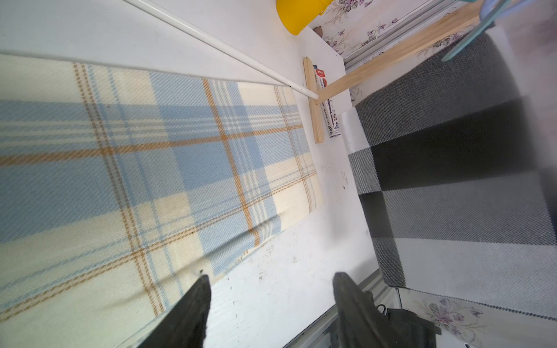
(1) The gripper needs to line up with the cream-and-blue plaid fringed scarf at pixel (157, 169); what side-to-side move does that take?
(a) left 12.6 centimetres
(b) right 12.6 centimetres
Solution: a
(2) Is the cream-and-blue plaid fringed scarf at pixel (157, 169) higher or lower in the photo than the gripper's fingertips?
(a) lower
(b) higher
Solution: b
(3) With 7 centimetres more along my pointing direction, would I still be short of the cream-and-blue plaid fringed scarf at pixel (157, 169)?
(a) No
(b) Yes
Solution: b
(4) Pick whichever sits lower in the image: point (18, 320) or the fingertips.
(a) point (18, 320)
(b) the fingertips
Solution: a
